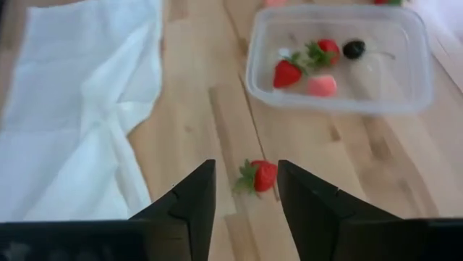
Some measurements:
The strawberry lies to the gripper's right.
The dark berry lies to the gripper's right.
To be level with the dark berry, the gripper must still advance 19.3 centimetres.
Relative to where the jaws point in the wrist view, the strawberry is 6.5 centimetres down.
